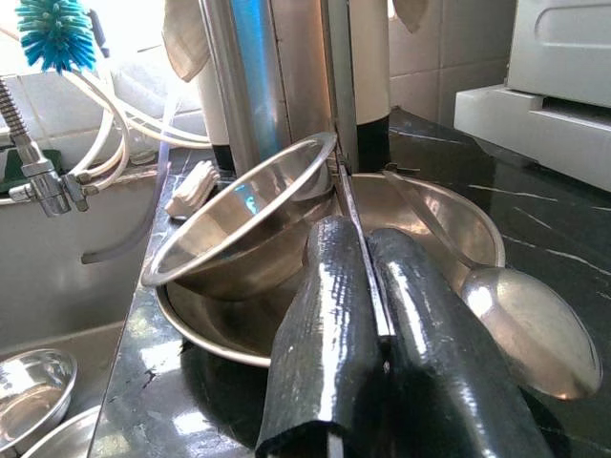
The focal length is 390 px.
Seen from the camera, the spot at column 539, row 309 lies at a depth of 11.9 cm.
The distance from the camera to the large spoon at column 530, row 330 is 11.5 cm.
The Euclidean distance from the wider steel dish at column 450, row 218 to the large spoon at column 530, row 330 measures 11.5 cm.
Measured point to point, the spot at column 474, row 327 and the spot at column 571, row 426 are 10.3 cm apart.
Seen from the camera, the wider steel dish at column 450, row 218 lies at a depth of 22.3 cm.
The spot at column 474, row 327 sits 6.1 cm from the camera.
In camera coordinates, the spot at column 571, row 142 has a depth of 36.5 cm.
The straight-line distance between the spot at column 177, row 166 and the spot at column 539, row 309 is 39.8 cm.
